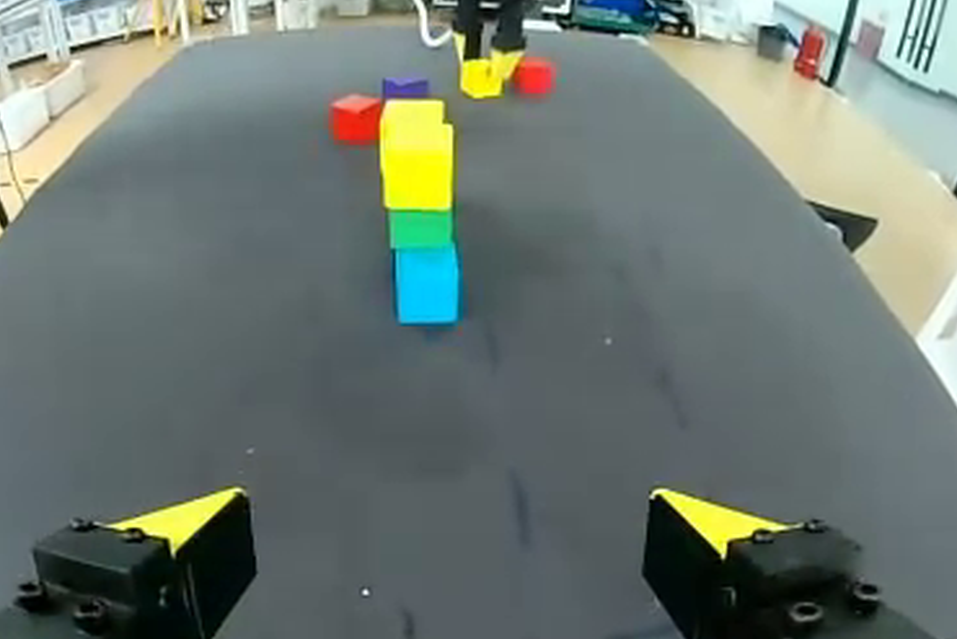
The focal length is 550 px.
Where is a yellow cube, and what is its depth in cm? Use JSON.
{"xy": [420, 151], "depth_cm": 22.9}
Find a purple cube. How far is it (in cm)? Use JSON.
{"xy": [404, 86], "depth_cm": 44.9}
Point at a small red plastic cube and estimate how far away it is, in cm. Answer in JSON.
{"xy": [536, 73], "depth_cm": 50.8}
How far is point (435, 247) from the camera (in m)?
0.256
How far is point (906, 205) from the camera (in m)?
2.089
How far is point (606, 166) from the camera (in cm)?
41.1
